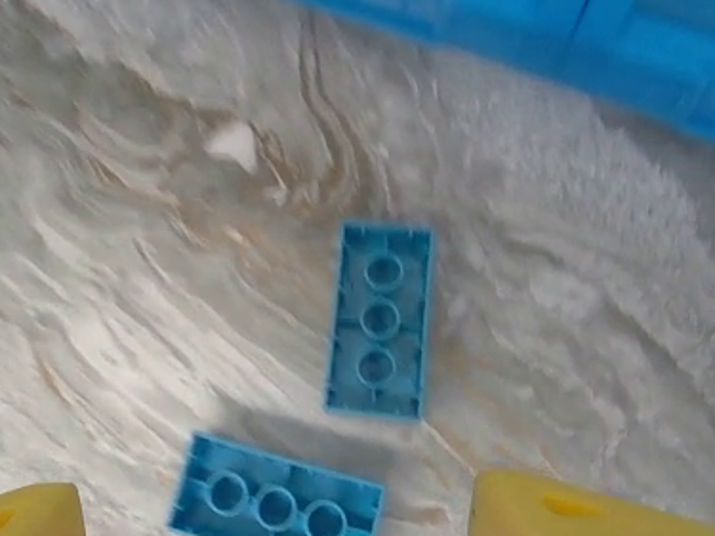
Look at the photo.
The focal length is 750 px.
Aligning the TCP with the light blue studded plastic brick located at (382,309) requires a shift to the right.
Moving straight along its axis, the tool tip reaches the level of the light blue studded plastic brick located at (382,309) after 0.142 metres.
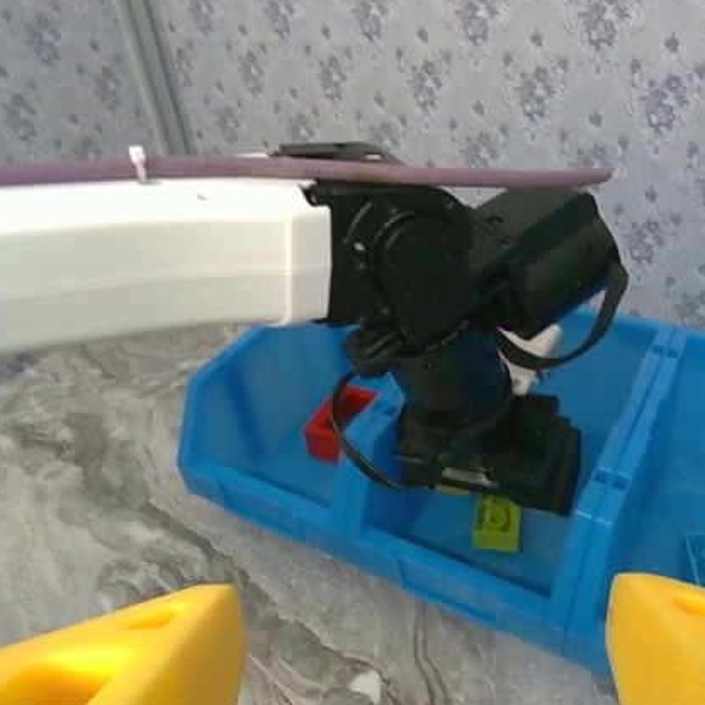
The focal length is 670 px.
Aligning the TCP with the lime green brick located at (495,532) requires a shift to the right.
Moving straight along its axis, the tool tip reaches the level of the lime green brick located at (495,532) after 0.298 metres.
